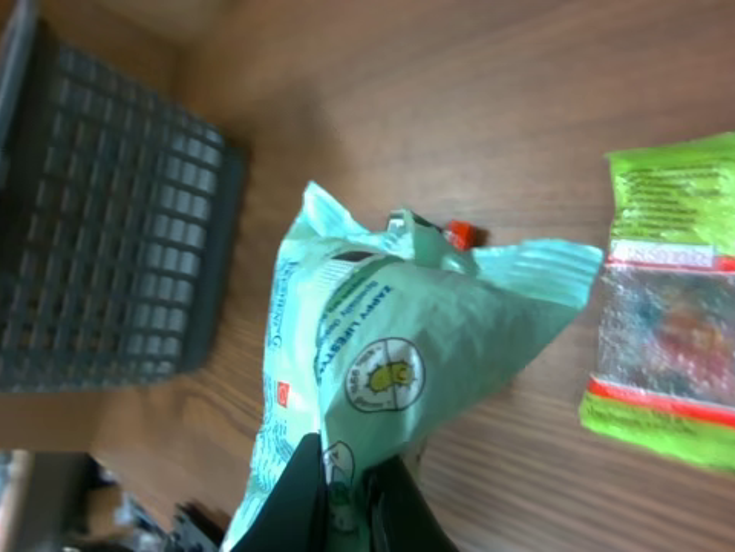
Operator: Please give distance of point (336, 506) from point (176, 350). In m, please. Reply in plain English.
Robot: Roughly 0.588 meters in a straight line.
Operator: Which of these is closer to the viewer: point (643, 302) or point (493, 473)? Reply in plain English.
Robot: Point (643, 302) is nearer.
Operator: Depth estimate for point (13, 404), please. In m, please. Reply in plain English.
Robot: Somewhere near 0.784 meters.
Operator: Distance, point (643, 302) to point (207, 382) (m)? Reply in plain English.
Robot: I'd say 0.518 meters.
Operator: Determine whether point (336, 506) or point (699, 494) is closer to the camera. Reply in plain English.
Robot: Point (336, 506) is nearer the lens.
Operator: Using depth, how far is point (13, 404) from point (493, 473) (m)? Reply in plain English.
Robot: My estimate is 0.803 meters.
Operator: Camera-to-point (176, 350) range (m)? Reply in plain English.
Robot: Roughly 0.613 meters.
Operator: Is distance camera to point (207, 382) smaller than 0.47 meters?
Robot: no
